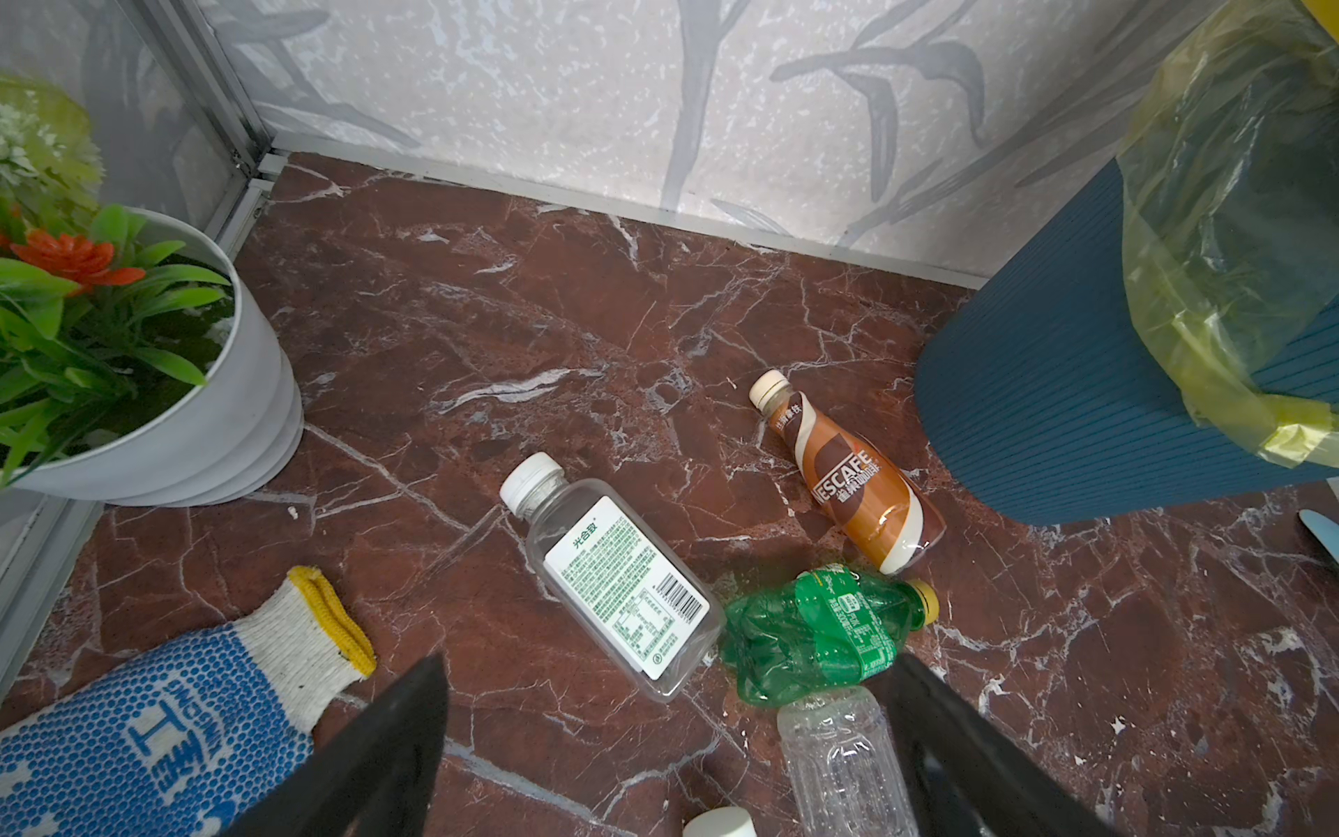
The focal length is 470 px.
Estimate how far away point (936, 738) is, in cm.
7.6
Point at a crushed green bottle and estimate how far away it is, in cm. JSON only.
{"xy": [811, 635], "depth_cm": 29.5}
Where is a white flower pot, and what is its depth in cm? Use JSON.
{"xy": [220, 443], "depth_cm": 23.2}
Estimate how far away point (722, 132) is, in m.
0.431
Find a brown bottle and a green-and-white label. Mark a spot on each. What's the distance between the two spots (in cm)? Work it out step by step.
Brown bottle: at (886, 515), depth: about 32.4 cm
Green-and-white label: at (644, 605), depth: about 28.3 cm
Gap in the image plane: about 17.0 cm
Depth gap = 32.4 - 28.3 = 4.1 cm
Straight-line distance = sqrt(gap in the image plane^2 + depth gap^2) = sqrt(17.0^2 + 4.1^2) = 17.5 cm
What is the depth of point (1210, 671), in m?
0.397
